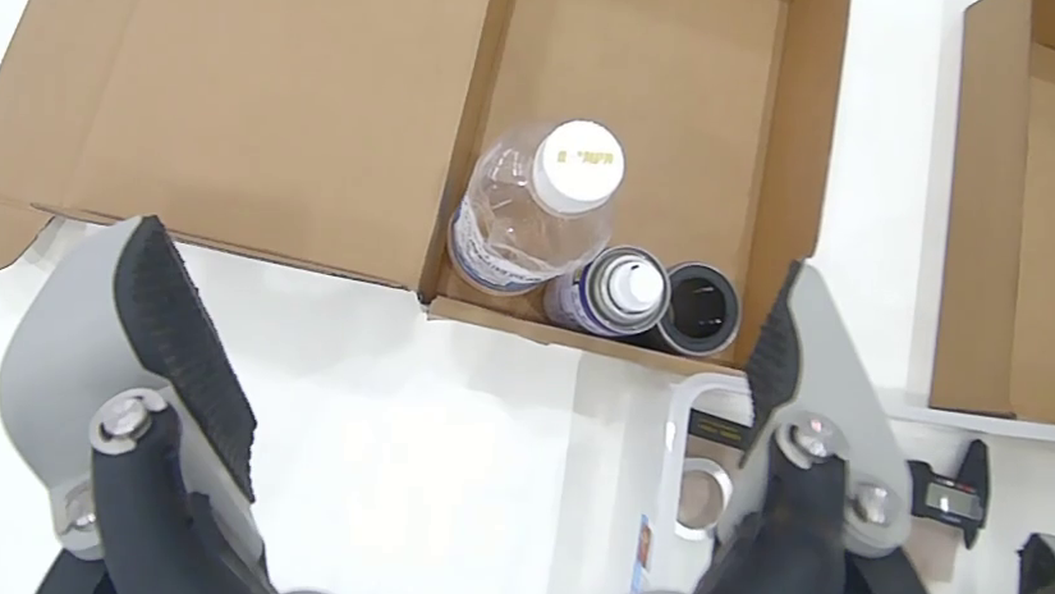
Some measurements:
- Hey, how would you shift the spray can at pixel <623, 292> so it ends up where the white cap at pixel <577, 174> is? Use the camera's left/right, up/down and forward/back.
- left: 3.3 centimetres / up: 4.7 centimetres / back: 8.6 centimetres
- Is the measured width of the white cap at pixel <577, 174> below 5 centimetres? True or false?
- true
